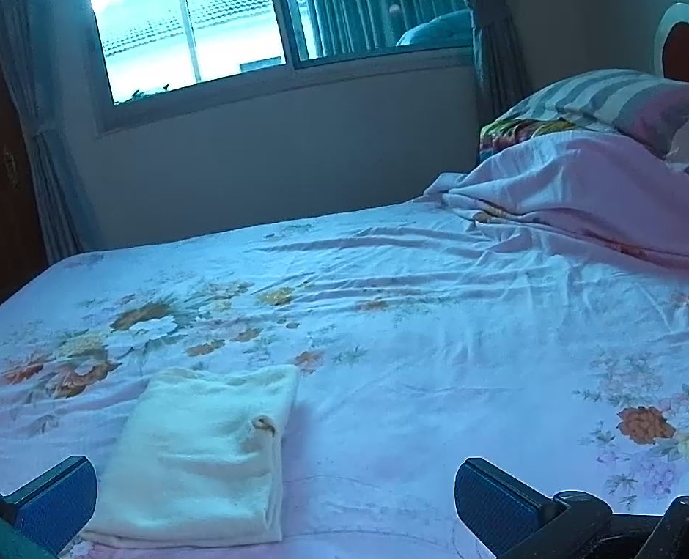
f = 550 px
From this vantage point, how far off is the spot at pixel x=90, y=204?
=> Roughly 225.4 centimetres.
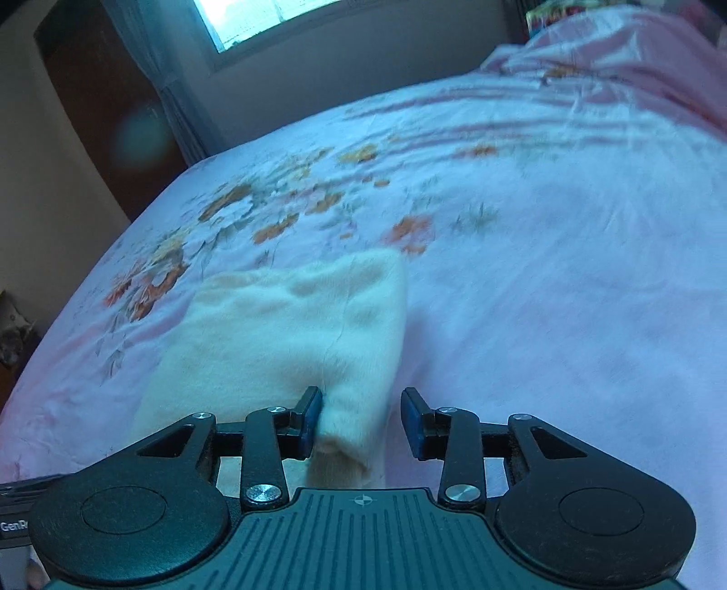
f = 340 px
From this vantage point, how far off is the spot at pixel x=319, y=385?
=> Roughly 15.2 centimetres.
